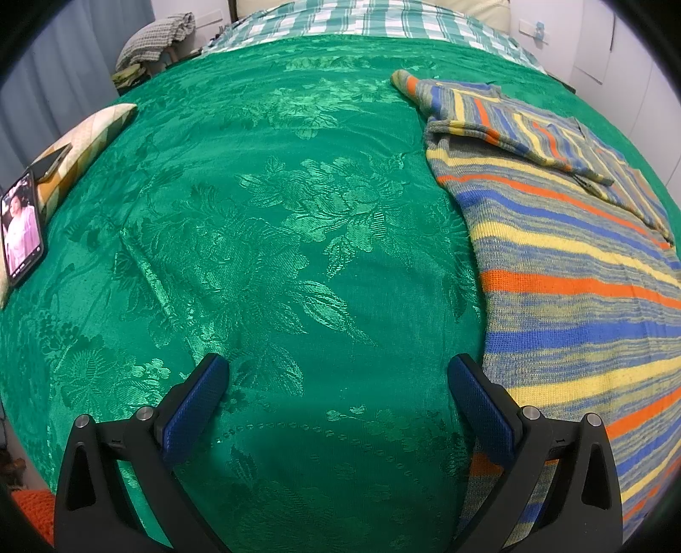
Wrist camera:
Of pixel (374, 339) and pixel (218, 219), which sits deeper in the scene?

pixel (218, 219)

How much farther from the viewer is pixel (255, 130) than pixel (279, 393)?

3.8 inches

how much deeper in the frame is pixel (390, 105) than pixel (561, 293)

4.2 inches

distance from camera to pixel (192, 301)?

4.1 inches

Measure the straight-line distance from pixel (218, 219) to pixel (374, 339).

4.0 inches

